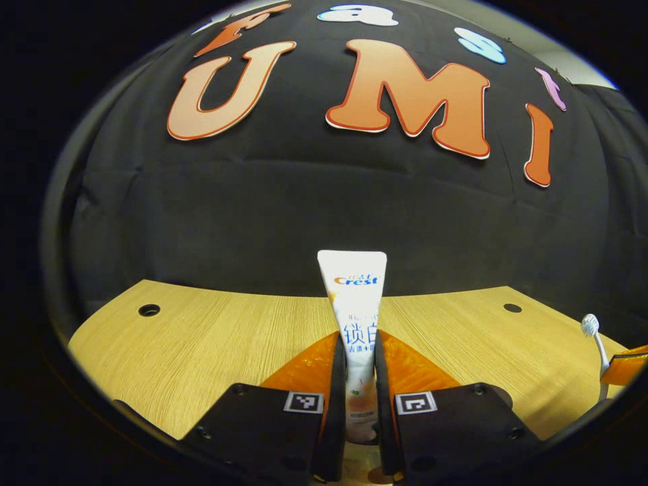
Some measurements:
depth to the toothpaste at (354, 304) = 12.6 centimetres
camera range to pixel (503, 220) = 40.3 centimetres
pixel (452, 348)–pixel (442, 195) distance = 34.8 centimetres
